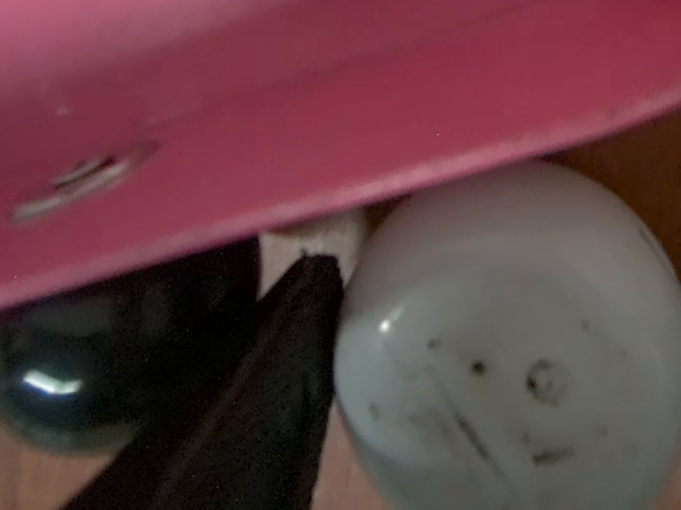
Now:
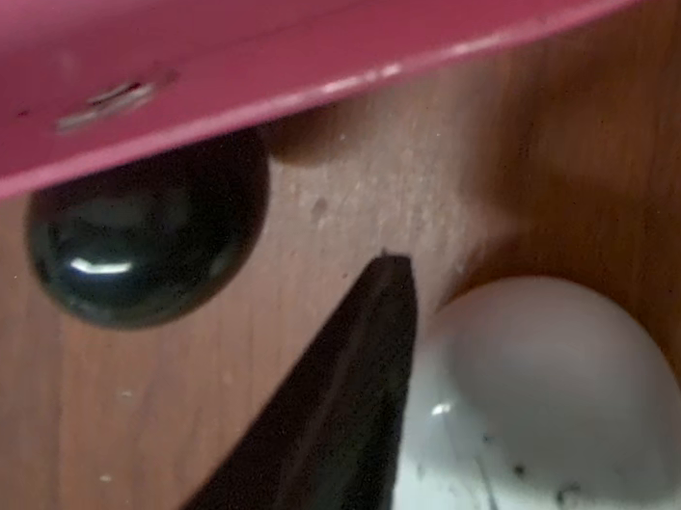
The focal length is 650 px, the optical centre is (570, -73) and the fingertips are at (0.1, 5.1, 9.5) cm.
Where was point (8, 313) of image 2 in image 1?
out of view
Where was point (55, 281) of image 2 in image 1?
[4, 398]
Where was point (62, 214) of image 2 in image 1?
[15, 321]
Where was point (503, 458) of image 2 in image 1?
out of view
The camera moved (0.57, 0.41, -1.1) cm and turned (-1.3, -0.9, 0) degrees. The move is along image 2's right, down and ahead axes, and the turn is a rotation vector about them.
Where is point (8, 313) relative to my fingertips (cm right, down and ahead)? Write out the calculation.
In image 1: out of view, so can't triangulate
Depth ~ 12.7 cm
Right of the camera ~ -11.0 cm
Down from the camera ~ 7.1 cm
From the fingertips = (right, down, depth) - fingertips = (-11.0, 7.1, 12.7) - (0.1, 5.1, 9.5) = (-11.1, 2.0, 3.2) cm
Between the fingers? no
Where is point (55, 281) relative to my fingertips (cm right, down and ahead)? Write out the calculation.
In image 1: (4, 398)
Lens distortion: small
Without the rotation = (4, 398) rotated by (1.3, 0.9, 0) degrees = (30, 370)
Parallax in y = 370 - 281 = 89 px
Pixels from centre = 370 - (-73) = 443 px
Depth = (focal length * move down - pixels from centre * move ahead) / parallax = (650 * 0.41 - 443 * (-1.1)) / 89 = (266.5 - (-487.3)) / 89 = 753.8 / 89 = 8.5 cm
Right of the camera ~ -6.7 cm
Down from the camera ~ 4.3 cm
From the fingertips = (right, down, depth) - fingertips = (-6.7, 4.3, 8.5) - (0.1, 5.1, 9.5) = (-6.8, -0.8, -1.0) cm
Between the fingers? no
